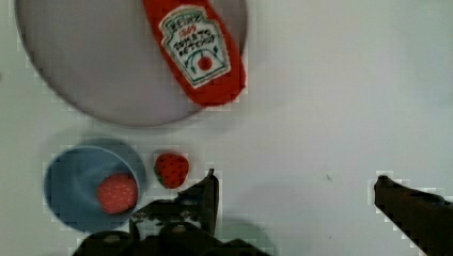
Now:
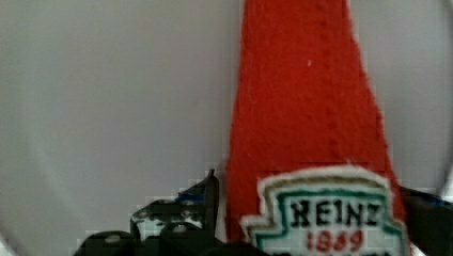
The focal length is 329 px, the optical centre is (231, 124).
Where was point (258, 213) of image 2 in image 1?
out of view
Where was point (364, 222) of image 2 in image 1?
out of view
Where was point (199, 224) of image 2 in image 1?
on the gripper
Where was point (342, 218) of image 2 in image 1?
out of view
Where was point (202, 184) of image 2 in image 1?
on the gripper
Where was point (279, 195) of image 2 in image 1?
out of view
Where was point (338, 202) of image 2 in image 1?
out of view
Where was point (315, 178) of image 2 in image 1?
out of view
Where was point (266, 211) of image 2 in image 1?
out of view
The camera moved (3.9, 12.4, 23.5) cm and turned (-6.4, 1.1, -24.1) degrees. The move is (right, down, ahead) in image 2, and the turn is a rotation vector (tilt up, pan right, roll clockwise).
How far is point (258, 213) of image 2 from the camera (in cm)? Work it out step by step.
Match in image 1: out of view, so can't triangulate
Estimated depth ≈ 13.0 cm
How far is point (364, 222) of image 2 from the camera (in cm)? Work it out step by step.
Match in image 1: out of view, so can't triangulate
Estimated depth ≈ 12.3 cm
